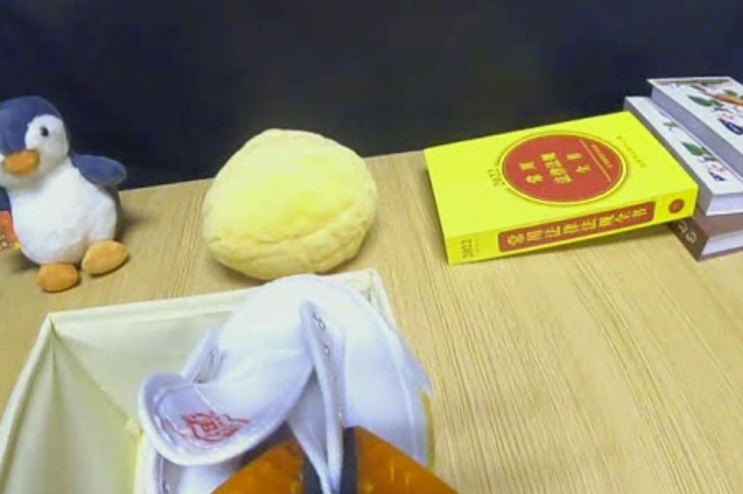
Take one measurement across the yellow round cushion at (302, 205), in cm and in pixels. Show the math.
Actual size ≈ 15.6 cm
Opposite edges: (203, 205), (378, 205)
Size in pixels = 378 - 203 = 175 px
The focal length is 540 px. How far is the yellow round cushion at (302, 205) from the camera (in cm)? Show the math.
Depth = focal length * actual size / size in pixels = 540 * 15.6 / 175 = 48.1 cm
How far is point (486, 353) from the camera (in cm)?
40.0
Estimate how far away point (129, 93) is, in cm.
72.7
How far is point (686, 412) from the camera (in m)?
0.310
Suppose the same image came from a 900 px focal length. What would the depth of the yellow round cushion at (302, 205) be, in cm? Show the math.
Depth = focal length * actual size / size in pixels = 900 * 15.6 / 175 = 80.2 cm
